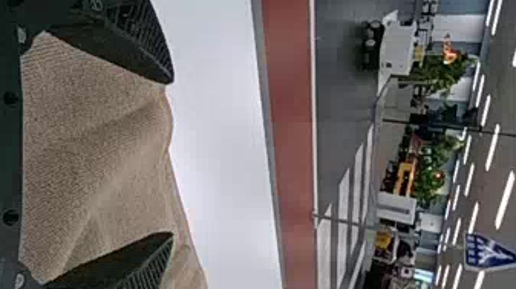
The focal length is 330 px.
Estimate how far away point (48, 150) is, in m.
0.211
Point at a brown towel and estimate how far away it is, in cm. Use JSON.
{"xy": [103, 201], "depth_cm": 24.3}
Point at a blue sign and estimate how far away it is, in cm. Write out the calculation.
Pixel: (490, 256)
Opposite edges: (466, 253), (515, 253)
Apparent span = 515 - 466 = 49 px
Actual span ≈ 41.0 cm
Depth = focal length × actual span / apparent span = 330 × 41.0 / 49 = 276.1 cm
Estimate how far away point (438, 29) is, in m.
12.737
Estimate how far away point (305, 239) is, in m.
3.724
